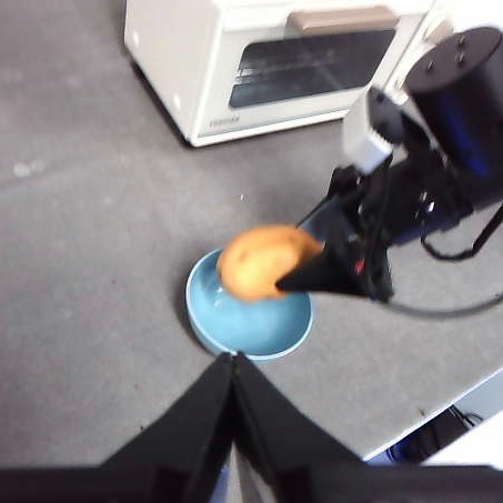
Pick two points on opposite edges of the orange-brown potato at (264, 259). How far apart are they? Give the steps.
Physical span ~ 7.9 cm
Opposite edges: (235, 296), (291, 226)
Span in pixels = sqrt((291 - 235)**2 + (296 - 226)**2) = 90 px
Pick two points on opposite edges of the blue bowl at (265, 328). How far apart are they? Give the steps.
Physical span ~ 11.5 cm
Opposite edges: (187, 287), (299, 343)
Span in pixels = sqrt((299 - 187)**2 + (343 - 287)**2) = 125 px
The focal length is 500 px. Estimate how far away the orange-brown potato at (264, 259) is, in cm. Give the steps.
Distance = focal length * physical span / span in pixels = 500 * 7.9 / 90 = 43.9 cm
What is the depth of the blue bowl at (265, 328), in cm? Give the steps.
Distance = focal length * physical span / span in pixels = 500 * 11.5 / 125 = 46.0 cm
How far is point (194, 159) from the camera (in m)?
0.62
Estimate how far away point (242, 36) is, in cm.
49.6
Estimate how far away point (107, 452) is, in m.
0.41
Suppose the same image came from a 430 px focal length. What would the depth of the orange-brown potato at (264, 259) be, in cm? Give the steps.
Distance = focal length * physical span / span in pixels = 430 * 7.9 / 90 = 37.7 cm
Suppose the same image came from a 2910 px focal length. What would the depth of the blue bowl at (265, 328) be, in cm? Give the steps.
Distance = focal length * physical span / span in pixels = 2910 * 11.5 / 125 = 267.7 cm
